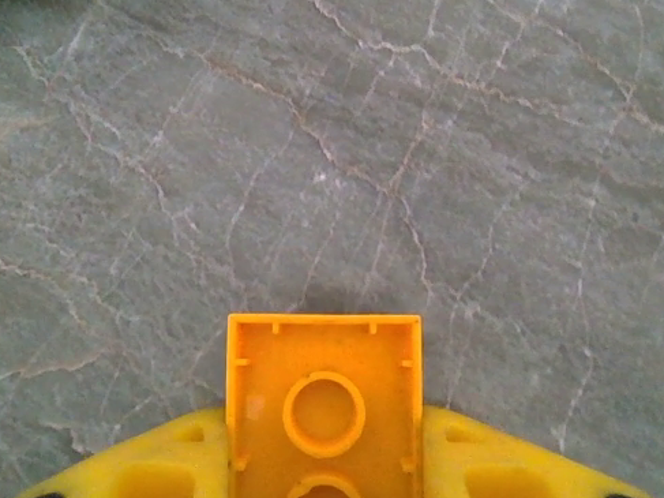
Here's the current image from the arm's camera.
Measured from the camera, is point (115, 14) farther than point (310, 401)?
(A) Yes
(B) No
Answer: A
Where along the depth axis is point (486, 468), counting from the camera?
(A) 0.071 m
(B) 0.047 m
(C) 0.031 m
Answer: A
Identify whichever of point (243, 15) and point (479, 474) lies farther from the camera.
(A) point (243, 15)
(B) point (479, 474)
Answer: A
